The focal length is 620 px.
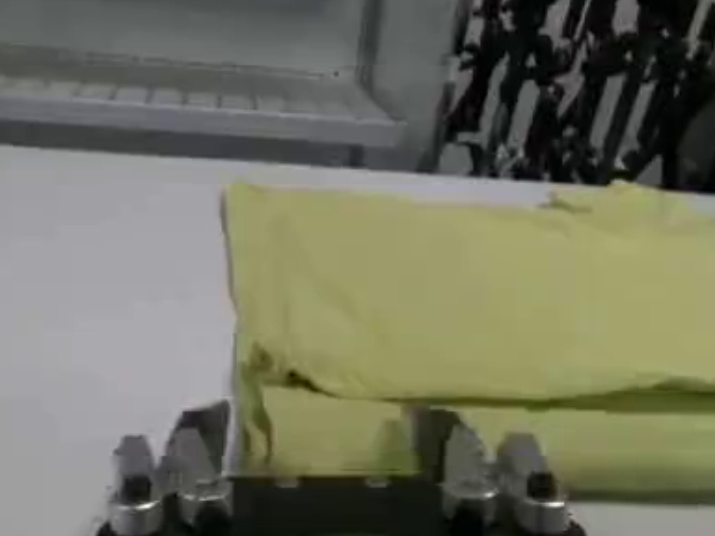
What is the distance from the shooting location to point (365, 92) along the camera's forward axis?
1.227m

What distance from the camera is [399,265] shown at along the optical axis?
1.305 feet

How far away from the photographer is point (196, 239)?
392 millimetres

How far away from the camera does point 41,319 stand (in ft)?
0.933

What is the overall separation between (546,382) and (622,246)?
0.778ft

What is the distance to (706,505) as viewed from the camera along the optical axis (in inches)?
9.92

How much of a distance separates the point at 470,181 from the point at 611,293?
22.1 centimetres

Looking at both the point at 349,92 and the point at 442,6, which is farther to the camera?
the point at 349,92

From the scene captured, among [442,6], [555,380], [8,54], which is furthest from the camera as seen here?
[8,54]

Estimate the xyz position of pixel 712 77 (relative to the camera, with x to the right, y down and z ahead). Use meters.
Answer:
(0.759, -0.413, 1.423)

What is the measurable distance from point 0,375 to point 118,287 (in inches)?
3.48

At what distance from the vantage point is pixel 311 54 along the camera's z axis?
130.2 cm

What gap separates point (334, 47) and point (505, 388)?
3.760 ft

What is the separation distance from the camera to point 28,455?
0.209 m

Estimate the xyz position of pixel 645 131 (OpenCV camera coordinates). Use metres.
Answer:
(0.632, -0.304, 1.448)

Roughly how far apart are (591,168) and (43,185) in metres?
1.114

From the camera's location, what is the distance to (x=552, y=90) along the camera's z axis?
1103 millimetres

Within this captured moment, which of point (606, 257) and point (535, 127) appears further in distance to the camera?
point (535, 127)

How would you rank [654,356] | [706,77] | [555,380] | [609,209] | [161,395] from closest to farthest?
[161,395], [555,380], [654,356], [609,209], [706,77]

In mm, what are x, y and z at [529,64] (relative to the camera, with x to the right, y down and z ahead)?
(303, -364, 1141)

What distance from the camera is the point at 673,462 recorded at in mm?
255

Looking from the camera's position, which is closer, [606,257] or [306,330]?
[306,330]

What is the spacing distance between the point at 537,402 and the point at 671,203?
1.352 ft
